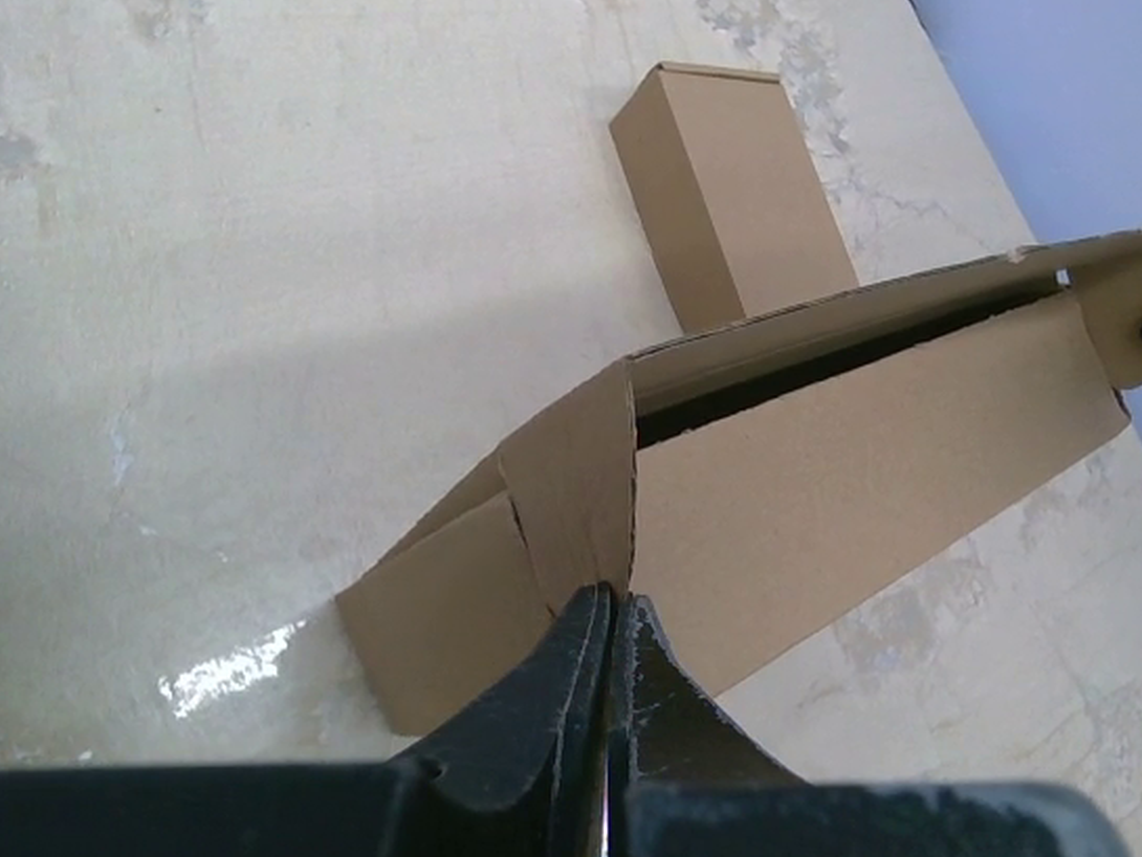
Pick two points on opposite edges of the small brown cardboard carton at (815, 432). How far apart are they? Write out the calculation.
Real size ≈ 30.8 cm
Edge pixels: (384, 710), (1126, 233)
Size in pixels = √((1126 − 384)² + (710 − 233)²) = 882 px
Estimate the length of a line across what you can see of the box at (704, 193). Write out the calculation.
Real size ≈ 10.7 cm
Edge pixels: (639, 216), (809, 157)
Size in pixels = √((809 − 639)² + (216 − 157)²) = 180 px
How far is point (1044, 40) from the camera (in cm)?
67.0
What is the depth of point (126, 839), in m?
0.031
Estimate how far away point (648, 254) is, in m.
0.459
